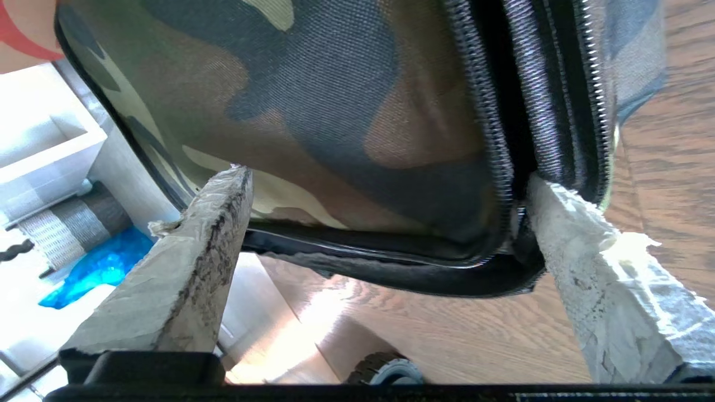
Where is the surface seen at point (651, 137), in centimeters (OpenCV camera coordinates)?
(17.0, -4.0, 20.9)

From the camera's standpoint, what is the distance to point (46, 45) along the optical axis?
51.1 cm

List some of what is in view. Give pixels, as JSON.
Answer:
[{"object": "zipper", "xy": [504, 168]}]

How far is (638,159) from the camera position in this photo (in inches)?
8.60

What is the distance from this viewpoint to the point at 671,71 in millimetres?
188

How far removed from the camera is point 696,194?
209 millimetres

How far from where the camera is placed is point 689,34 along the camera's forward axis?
177 mm

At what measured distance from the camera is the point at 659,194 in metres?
0.22

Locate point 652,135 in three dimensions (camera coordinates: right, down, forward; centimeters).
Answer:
(17.0, -4.0, 20.8)

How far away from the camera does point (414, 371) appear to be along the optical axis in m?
0.55

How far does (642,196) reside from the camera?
228 millimetres
